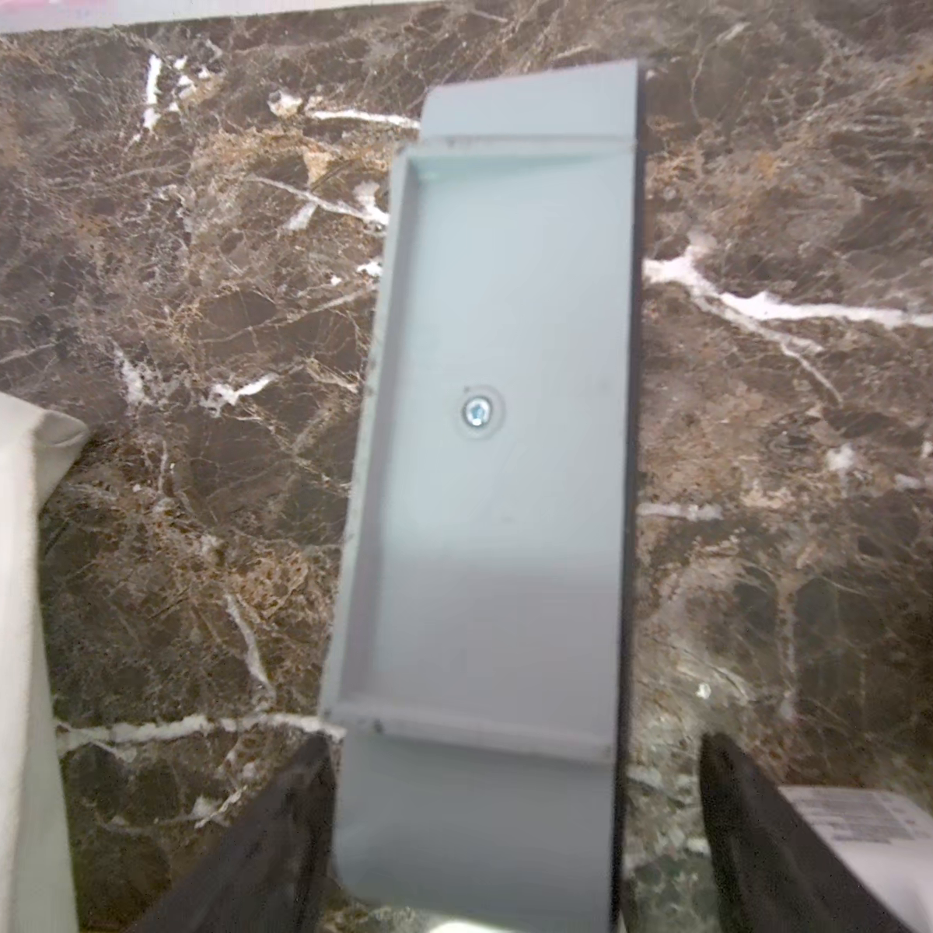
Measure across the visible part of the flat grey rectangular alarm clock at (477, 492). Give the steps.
Actual size ≈ 4.2 cm
Edge pixels: (352, 488), (634, 498)
Size in the image = √((634 − 352)² + (498 − 488)²) = 282 px
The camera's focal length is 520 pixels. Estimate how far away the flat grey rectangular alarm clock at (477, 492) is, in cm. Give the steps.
Depth = focal length × actual size / size in the image = 520 × 4.2 / 282 = 7.7 cm
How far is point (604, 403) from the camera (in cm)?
7.7
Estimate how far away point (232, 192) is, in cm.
22.7
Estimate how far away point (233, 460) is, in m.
0.201
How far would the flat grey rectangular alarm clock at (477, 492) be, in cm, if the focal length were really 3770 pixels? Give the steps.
Depth = focal length × actual size / size in the image = 3770 × 4.2 / 282 = 56.1 cm
